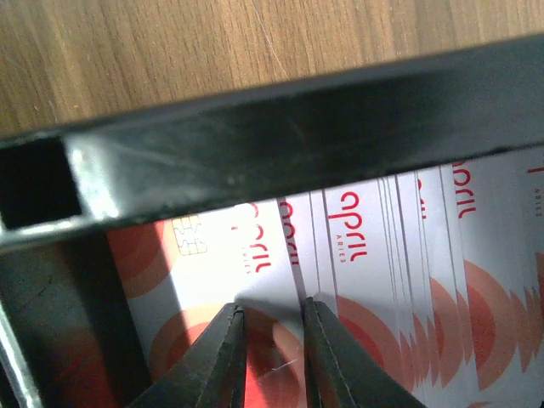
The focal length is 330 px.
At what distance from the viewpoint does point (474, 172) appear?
9.0 cm

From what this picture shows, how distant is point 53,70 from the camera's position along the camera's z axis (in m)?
0.099

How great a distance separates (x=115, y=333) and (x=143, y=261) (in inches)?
0.78

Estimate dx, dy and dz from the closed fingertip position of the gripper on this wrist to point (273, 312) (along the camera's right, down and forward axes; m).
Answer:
(-0.001, -0.003, -0.002)

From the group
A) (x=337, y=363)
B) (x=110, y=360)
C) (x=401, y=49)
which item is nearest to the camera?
(x=337, y=363)

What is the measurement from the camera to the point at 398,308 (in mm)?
95

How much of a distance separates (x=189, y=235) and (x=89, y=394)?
0.140 ft

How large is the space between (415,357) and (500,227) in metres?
0.045

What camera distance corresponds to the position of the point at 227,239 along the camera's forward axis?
0.297 ft

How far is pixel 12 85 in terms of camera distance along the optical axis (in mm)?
99

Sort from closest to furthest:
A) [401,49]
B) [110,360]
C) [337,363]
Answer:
1. [337,363]
2. [110,360]
3. [401,49]

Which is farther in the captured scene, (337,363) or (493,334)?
(493,334)

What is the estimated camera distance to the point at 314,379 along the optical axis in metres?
0.086

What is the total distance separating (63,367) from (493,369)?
0.115m

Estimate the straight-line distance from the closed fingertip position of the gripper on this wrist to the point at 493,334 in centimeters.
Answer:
6.5

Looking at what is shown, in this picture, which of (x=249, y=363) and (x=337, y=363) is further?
(x=249, y=363)

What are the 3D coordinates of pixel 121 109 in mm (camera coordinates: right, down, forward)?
(-47, -30, 102)

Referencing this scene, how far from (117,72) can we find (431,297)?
0.114 metres

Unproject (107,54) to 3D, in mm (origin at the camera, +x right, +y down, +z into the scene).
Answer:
(-50, -45, 99)

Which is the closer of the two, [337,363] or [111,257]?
[337,363]

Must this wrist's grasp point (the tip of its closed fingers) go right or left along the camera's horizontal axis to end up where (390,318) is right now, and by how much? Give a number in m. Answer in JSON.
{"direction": "right", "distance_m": 0.033}

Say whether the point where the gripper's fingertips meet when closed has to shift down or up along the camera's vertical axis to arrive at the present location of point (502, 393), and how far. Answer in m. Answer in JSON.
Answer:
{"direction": "down", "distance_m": 0.024}

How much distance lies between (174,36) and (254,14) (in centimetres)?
2.5

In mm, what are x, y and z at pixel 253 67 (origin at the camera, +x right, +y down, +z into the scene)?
(-6, -42, 102)

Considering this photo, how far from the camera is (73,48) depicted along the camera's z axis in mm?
98

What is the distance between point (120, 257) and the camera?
0.303 feet

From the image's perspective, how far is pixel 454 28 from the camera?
104mm
